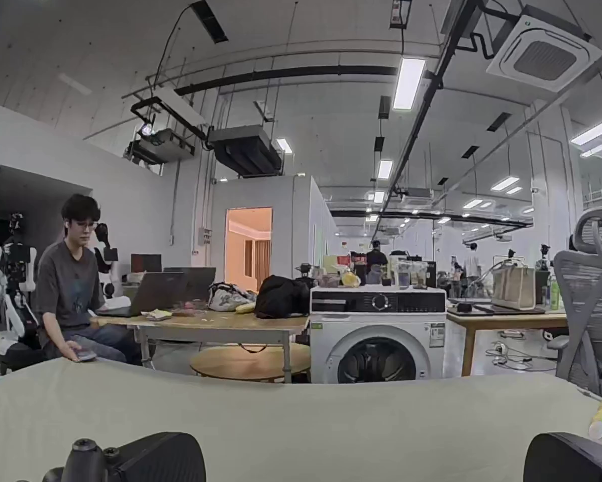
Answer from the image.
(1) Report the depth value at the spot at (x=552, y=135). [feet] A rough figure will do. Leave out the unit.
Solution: 15
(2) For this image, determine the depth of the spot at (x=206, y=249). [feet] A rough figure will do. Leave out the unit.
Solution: 21
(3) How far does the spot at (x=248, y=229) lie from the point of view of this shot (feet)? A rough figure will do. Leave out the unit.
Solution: 22
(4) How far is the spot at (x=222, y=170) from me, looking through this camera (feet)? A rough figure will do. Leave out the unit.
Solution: 22
